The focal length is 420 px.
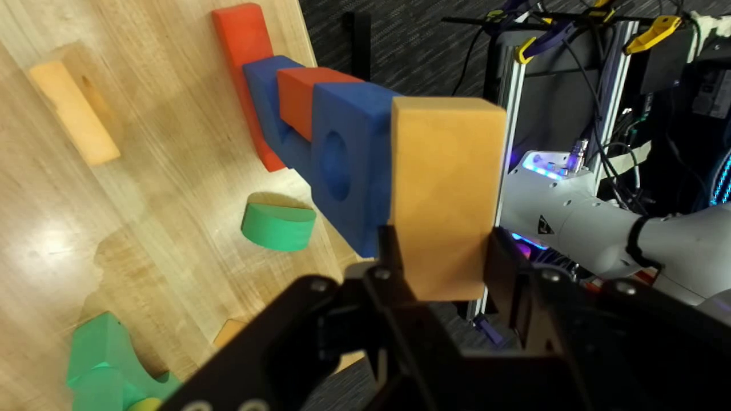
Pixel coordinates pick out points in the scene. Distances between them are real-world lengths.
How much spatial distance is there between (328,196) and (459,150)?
110mm

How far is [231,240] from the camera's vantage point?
1.568 feet

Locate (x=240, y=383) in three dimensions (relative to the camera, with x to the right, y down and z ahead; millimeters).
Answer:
(-25, 35, 82)

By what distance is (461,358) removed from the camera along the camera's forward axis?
83 millimetres

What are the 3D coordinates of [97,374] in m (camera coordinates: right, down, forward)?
(-0.244, 0.154, 0.380)

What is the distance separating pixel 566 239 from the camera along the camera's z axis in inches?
27.55

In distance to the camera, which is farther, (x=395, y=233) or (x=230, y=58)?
(x=230, y=58)

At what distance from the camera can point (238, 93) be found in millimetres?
404

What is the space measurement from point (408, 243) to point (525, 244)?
0.771 meters

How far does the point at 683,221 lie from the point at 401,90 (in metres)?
1.193

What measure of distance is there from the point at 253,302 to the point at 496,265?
1.408ft

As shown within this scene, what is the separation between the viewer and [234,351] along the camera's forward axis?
9.1cm

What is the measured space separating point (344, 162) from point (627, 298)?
6.16 inches

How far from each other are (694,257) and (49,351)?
0.776m

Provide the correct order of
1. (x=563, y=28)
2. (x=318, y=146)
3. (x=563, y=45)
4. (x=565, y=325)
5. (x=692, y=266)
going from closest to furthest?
(x=565, y=325) < (x=318, y=146) < (x=692, y=266) < (x=563, y=28) < (x=563, y=45)

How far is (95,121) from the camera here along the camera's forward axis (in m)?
0.306

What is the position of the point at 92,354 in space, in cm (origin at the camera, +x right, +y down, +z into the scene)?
(-25.8, 14.1, 39.5)

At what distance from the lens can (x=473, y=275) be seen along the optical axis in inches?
6.66

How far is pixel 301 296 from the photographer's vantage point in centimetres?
11.1

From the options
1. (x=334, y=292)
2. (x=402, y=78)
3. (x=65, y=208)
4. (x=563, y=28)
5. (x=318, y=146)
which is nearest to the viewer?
(x=334, y=292)

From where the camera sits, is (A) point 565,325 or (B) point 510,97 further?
(B) point 510,97

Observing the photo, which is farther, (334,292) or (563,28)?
(563,28)

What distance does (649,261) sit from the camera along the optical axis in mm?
615
